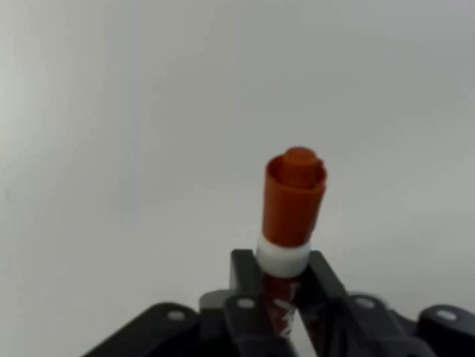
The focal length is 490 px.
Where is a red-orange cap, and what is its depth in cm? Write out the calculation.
Position in the image: (296, 174)
Edge pixels: (291, 246), (297, 146)
Size in the image = sqrt((297 - 291)**2 + (246 - 146)**2) = 100 px
True size ~ 3.0 cm
Distance = focal length * true size / size in the image = 490 * 3.0 / 100 = 14.7 cm
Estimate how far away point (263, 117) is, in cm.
32.1
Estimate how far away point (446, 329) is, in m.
0.115
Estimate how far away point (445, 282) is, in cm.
35.2
